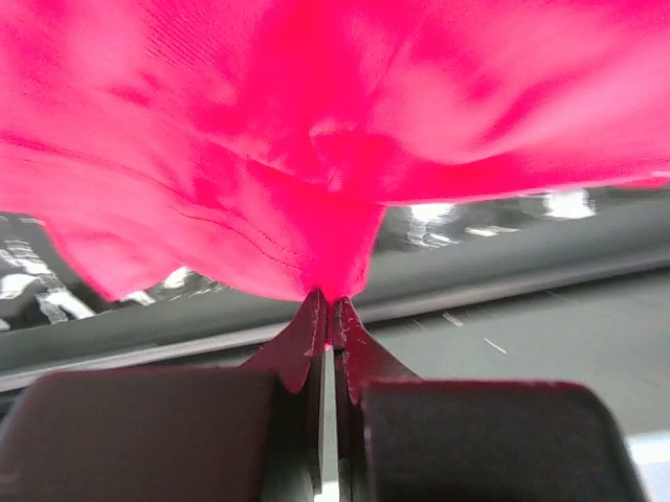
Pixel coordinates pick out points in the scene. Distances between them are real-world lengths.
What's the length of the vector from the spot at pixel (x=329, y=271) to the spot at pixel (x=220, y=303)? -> ~7.6cm
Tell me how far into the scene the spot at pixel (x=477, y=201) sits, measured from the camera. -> ~18.0cm
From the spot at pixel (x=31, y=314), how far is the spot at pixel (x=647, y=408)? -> ~35.2cm
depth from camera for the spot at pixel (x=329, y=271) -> ~15.9cm
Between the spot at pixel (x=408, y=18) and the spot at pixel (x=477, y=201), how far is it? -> ~8.3cm
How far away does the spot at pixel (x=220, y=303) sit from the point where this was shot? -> ~20.7cm
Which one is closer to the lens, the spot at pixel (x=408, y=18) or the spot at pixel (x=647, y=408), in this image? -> The spot at pixel (x=408, y=18)
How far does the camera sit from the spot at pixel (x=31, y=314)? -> ~21.0cm
